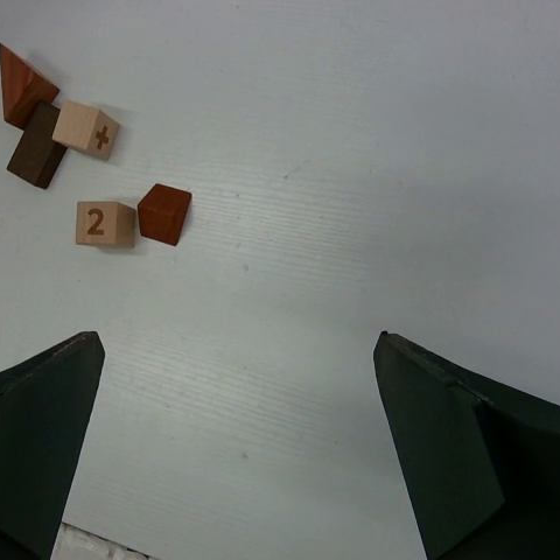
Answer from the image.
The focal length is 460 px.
Which half of the photo would you search to find the numbered cube at (103, 222), right or left?
Options: left | right
left

Should someone behind the camera, looking the same way, grab the red-brown cube at (162, 209) with their right or left hand to avoid reaching across their body?
Options: left | right
left

